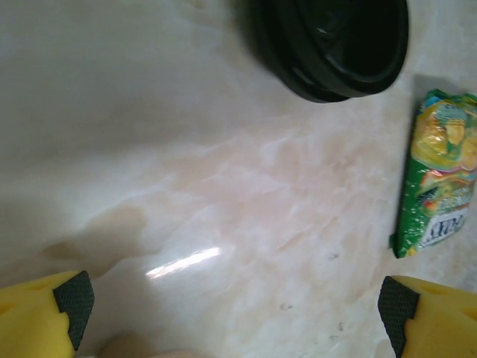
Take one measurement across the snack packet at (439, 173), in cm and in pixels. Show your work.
Real size ≈ 13.9 cm
Edges: (426, 247), (454, 95)
Size in the image = sqrt((454 - 426)^2 + (247 - 95)^2) = 155 px
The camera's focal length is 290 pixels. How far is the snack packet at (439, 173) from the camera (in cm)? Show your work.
Depth = focal length * real size / size in the image = 290 * 13.9 / 155 = 26.0 cm
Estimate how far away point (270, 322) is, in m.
0.189
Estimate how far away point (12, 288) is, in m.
0.079
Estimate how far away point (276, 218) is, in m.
0.177
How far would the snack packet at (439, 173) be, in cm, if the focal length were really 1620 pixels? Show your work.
Depth = focal length * real size / size in the image = 1620 * 13.9 / 155 = 145.3 cm
